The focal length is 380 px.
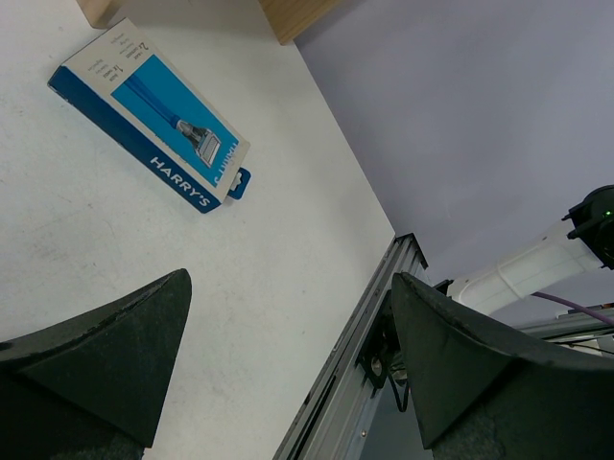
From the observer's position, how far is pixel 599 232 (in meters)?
0.42

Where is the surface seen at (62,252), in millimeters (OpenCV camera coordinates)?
(-196, 15, 302)

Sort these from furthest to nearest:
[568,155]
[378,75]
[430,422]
[378,75]
[568,155]
[430,422]

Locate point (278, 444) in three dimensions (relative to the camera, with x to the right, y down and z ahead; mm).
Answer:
(-29, 231, 411)

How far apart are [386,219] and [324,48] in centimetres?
39.5

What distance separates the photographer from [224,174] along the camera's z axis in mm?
428

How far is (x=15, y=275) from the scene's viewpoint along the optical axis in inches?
10.75

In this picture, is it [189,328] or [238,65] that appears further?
[238,65]

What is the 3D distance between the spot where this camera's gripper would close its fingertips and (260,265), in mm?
332

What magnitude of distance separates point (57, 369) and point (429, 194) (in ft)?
2.78

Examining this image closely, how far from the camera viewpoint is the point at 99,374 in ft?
0.28

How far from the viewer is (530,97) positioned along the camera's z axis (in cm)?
68.3

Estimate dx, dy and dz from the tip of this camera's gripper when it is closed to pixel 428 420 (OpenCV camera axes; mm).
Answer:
(40, 36, -44)

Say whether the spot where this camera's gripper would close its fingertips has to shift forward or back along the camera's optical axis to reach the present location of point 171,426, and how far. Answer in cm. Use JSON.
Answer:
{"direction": "forward", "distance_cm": 17.6}

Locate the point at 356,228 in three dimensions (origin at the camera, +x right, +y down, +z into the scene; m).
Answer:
(0.096, -0.011, 0.707)

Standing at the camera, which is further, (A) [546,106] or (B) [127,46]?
(A) [546,106]

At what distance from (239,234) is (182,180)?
0.10 metres

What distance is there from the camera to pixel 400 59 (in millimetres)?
754

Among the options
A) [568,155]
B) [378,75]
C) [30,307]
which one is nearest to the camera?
[30,307]

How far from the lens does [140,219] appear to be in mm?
366

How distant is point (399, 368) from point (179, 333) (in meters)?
0.55

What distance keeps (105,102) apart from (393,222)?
70.4 centimetres

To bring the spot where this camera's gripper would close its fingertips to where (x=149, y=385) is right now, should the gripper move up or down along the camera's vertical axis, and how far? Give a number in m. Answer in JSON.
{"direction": "down", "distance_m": 0.028}

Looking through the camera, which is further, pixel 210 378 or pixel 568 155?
pixel 568 155

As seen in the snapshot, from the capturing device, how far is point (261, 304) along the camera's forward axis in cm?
45.8

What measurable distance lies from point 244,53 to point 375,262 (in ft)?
1.43

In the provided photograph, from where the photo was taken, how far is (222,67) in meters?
0.54
